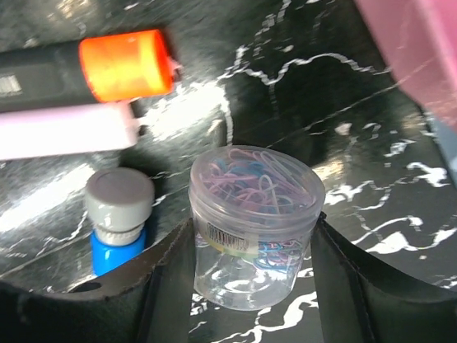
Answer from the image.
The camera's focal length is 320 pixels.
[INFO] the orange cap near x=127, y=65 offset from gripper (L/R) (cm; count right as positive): -5.3
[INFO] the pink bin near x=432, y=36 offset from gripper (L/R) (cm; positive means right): +4.2
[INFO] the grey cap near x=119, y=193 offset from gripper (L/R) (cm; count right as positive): -6.6
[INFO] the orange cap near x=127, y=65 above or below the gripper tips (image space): above
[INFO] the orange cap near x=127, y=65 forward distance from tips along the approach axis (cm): 4.3
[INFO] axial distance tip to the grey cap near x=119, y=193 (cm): 1.6
